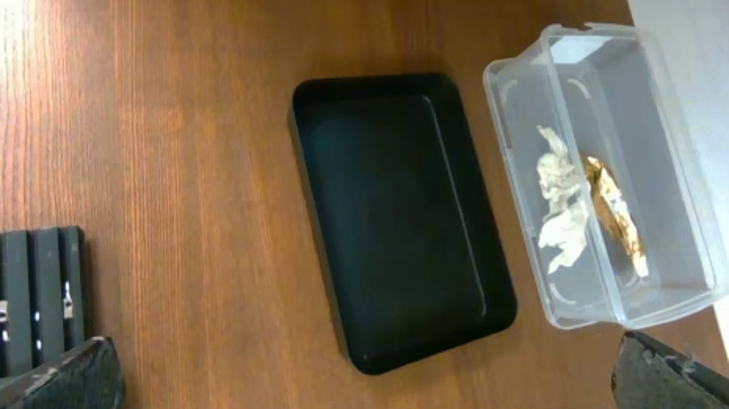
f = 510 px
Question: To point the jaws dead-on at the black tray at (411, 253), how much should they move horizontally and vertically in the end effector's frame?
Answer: 3.8 centimetres to the right; 22.3 centimetres down

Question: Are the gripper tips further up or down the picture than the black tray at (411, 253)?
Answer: down

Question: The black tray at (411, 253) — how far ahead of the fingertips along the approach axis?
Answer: 36.6 centimetres

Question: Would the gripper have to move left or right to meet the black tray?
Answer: right

